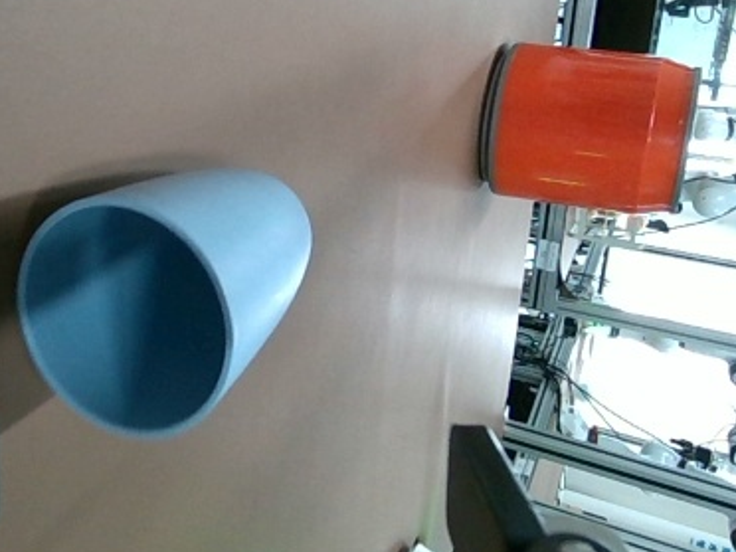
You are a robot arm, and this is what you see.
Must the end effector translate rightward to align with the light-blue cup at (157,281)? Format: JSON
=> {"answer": false}
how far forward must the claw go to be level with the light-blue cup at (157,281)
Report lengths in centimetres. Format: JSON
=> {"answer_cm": 12.3}
